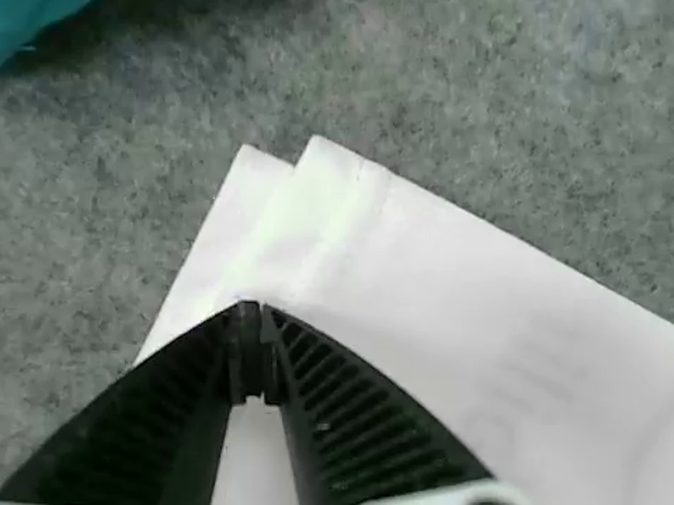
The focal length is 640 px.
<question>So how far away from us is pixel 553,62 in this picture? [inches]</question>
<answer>6.0</answer>
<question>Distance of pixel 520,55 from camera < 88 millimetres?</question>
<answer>no</answer>
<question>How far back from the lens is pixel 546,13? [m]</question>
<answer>0.152</answer>
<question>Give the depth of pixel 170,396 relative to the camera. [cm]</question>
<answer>10.1</answer>
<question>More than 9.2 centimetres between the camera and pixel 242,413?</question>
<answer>yes</answer>
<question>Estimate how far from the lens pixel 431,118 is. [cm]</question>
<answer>14.6</answer>
